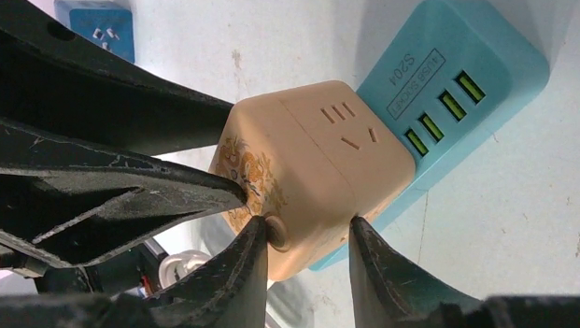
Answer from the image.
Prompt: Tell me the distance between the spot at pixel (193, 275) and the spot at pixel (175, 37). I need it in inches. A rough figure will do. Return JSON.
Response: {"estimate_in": 13}

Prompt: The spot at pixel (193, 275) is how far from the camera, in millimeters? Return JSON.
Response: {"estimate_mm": 92}

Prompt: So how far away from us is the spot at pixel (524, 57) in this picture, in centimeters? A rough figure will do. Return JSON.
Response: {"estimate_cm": 13}

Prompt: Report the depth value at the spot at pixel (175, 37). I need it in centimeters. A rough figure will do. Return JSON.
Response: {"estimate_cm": 37}

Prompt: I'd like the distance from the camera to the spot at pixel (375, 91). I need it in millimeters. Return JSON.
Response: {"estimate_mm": 167}

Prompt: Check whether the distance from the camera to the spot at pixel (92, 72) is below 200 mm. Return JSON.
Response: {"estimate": true}

